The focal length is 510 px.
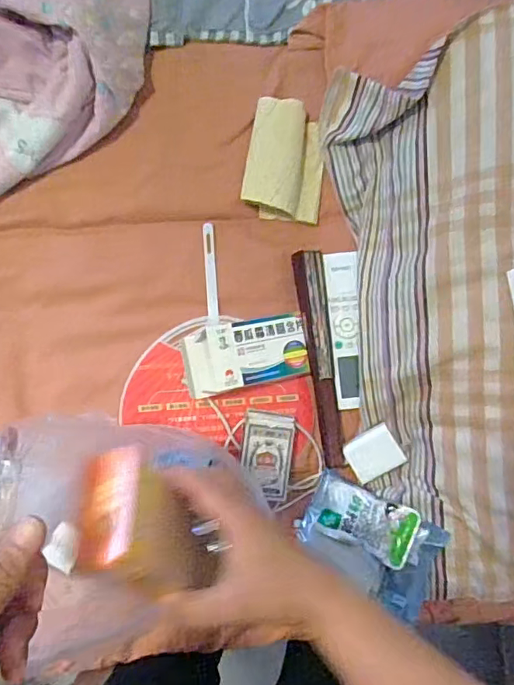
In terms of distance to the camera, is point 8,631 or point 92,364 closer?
point 8,631

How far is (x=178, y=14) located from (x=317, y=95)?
0.676 feet

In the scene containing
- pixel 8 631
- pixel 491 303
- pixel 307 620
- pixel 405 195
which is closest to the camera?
pixel 8 631

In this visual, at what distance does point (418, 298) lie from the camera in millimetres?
581

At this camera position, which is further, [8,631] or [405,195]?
[405,195]

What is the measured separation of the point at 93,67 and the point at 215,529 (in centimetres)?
51.8

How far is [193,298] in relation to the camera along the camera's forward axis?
0.637 metres

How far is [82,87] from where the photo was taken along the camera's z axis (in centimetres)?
58.2

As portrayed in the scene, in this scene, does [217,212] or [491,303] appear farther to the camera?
[217,212]

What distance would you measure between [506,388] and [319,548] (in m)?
0.276

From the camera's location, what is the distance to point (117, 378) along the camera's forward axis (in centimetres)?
62.6

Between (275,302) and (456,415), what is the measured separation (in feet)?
0.823

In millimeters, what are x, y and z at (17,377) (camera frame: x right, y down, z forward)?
(-291, 43, 616)

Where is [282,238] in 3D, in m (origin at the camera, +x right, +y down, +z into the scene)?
(0.032, -0.134, 0.652)

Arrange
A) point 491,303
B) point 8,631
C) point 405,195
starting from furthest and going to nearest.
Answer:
point 405,195, point 491,303, point 8,631

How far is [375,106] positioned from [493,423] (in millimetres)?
398

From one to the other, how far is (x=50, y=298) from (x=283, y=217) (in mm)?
310

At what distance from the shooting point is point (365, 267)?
0.629 metres

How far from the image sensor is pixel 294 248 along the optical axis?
648 millimetres

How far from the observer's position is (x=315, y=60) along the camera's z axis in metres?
0.651

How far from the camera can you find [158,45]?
63.7 cm

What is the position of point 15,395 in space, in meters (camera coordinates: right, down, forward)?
(-0.293, 0.064, 0.613)

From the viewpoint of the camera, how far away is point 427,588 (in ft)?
1.951
